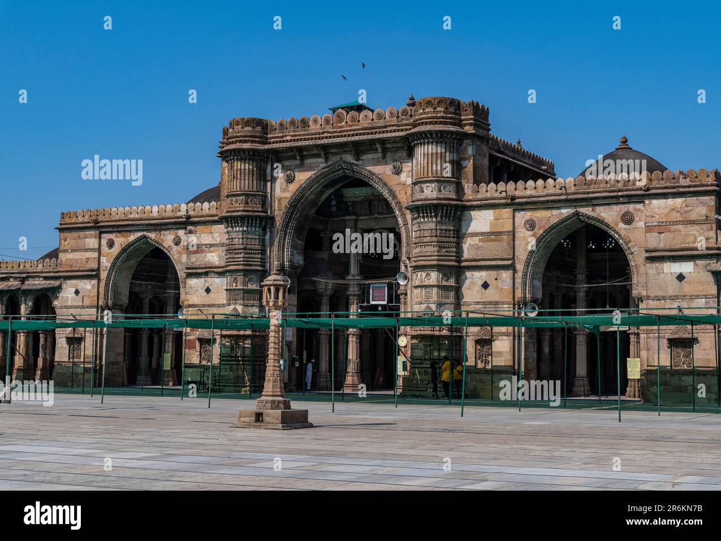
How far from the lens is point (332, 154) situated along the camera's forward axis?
37.8m

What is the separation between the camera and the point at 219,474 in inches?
498

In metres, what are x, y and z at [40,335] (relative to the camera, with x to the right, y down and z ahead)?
(-14.70, 3.00, 45.85)

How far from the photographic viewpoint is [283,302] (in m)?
22.0

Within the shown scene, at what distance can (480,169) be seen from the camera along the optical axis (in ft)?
116

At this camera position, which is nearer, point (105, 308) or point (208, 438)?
point (208, 438)

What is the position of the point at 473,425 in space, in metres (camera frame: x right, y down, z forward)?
(2.53, 3.46, 22.34)

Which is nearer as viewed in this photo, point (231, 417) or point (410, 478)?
point (410, 478)

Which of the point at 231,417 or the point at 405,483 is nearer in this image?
the point at 405,483

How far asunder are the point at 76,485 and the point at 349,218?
3059 cm

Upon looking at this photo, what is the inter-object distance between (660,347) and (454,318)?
6.53 m

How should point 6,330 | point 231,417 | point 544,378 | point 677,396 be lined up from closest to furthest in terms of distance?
point 231,417
point 677,396
point 544,378
point 6,330

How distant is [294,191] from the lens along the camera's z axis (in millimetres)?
38257

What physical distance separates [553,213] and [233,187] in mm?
12433

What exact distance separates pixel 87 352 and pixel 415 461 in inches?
1176

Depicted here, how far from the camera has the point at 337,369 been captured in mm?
43128

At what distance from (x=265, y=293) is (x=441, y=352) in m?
13.2

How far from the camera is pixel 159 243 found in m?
40.9

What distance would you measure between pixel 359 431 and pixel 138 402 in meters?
12.8

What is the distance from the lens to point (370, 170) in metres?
37.0

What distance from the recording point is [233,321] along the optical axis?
34511 millimetres

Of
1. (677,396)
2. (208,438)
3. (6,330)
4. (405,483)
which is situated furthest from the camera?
(6,330)

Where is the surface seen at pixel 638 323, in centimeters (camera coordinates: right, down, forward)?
(767, 147, 2748)
